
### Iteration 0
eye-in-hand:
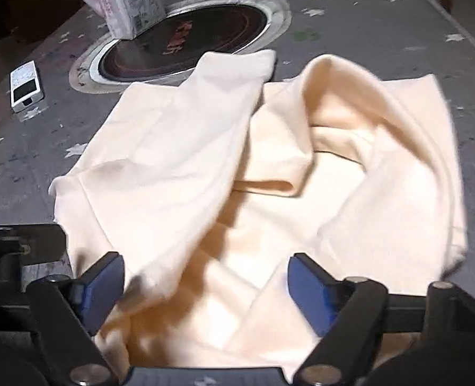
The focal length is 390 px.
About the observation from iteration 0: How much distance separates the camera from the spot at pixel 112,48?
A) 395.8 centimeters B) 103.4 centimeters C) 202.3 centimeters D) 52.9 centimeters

D


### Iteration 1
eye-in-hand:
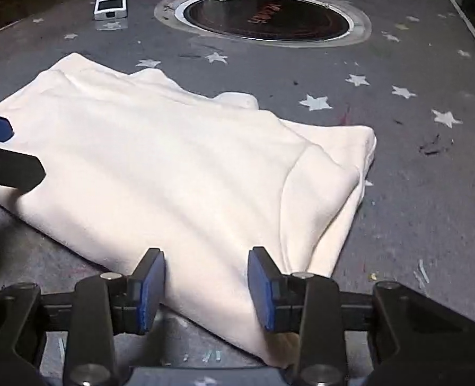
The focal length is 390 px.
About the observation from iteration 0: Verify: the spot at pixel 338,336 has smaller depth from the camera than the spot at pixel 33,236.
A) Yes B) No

A

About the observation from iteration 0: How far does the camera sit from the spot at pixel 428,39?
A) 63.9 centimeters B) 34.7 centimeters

B

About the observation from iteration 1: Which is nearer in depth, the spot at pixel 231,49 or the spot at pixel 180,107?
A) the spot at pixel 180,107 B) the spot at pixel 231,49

A

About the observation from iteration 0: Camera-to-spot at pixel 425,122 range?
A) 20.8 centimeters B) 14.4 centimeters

A

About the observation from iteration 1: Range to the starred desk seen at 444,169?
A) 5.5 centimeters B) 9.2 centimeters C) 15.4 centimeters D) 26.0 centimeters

D

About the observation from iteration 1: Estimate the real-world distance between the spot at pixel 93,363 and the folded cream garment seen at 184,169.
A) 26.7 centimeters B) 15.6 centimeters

B

